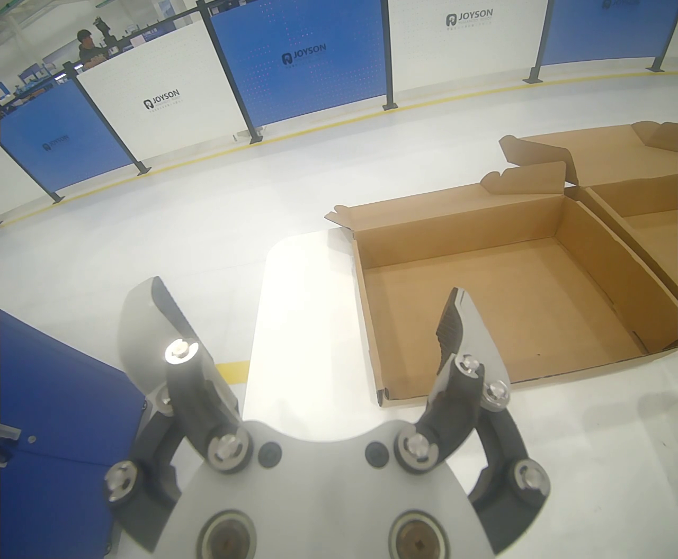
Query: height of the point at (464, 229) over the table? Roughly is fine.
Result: 4 centimetres.
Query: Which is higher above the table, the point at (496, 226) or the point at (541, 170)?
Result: The point at (541, 170).
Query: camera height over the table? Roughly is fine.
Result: 32 centimetres.
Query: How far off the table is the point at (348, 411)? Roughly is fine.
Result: 0 centimetres.
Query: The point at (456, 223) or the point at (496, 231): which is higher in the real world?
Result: The point at (456, 223).
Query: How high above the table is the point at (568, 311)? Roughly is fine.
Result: 0 centimetres.
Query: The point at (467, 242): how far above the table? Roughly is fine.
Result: 2 centimetres.
